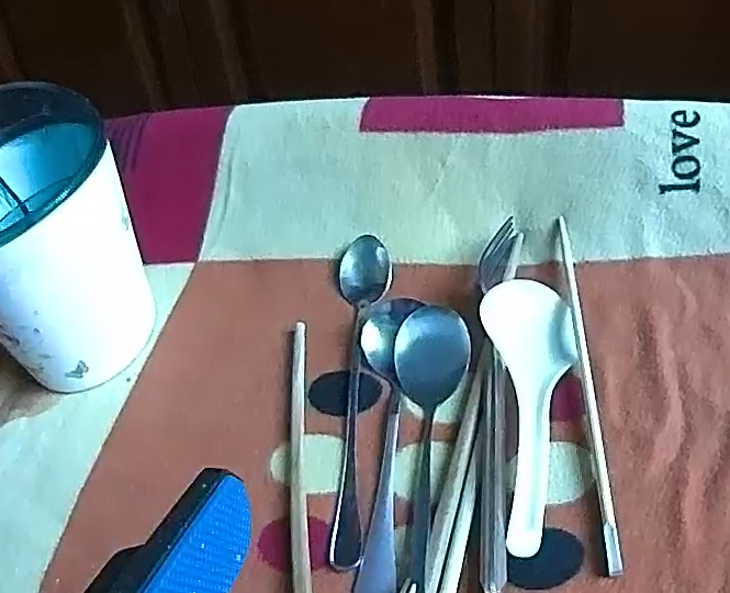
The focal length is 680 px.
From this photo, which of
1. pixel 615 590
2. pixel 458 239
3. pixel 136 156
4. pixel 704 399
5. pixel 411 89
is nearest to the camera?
pixel 615 590

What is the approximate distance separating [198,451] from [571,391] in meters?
0.183

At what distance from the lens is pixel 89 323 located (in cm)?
33.8

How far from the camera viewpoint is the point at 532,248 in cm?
37.6

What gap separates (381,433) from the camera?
12.27 inches

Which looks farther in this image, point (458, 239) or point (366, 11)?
point (366, 11)

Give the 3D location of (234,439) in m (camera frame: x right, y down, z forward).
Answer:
(-0.066, 0.069, 0.324)

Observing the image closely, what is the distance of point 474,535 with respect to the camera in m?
0.265

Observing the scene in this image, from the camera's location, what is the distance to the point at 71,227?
0.992ft

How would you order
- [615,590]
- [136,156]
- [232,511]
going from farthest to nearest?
[136,156], [615,590], [232,511]

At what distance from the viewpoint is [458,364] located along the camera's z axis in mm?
321

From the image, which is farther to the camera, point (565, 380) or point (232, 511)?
point (565, 380)

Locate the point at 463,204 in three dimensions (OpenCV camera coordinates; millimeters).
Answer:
(57, -54, 393)

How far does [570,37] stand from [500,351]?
56.3 centimetres

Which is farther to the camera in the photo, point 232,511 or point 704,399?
point 704,399

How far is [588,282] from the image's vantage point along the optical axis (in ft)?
1.152

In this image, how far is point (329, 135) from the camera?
419mm

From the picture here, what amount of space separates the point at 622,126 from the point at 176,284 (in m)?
0.288

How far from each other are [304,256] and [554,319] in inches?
6.06

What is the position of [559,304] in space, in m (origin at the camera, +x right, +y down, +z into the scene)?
(0.099, 0.004, 0.338)

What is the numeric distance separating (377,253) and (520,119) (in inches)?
4.66

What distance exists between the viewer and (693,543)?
24.0 cm

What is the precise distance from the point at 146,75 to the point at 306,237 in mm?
628
